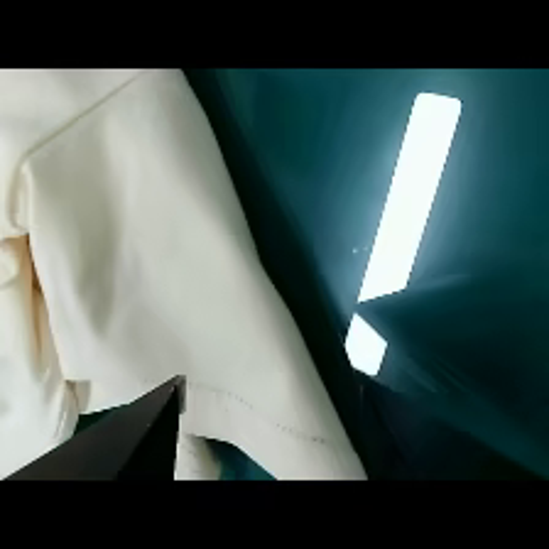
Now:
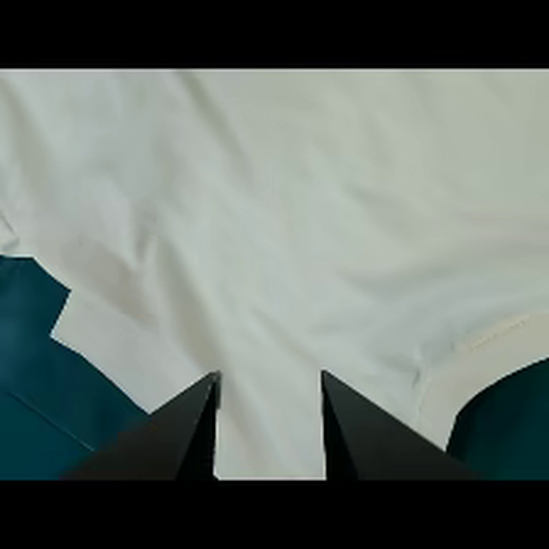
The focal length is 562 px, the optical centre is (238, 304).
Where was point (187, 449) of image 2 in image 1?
on the gripper
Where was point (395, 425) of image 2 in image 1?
on the gripper
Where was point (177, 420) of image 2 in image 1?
on the gripper
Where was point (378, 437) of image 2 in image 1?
on the gripper
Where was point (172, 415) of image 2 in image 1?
on the gripper
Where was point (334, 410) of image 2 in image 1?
on the gripper
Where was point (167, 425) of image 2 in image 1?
on the gripper
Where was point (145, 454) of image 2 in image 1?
on the gripper
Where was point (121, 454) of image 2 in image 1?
on the gripper
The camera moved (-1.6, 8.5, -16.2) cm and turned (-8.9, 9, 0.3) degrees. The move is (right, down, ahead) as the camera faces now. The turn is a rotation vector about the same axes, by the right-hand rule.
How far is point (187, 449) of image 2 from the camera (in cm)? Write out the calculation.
Match in image 1: it moves with the camera, so can't triangulate
Depth ≈ 12.4 cm
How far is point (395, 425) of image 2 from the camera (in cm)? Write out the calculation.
Match in image 1: it moves with the camera, so can't triangulate
Depth ≈ 12.7 cm
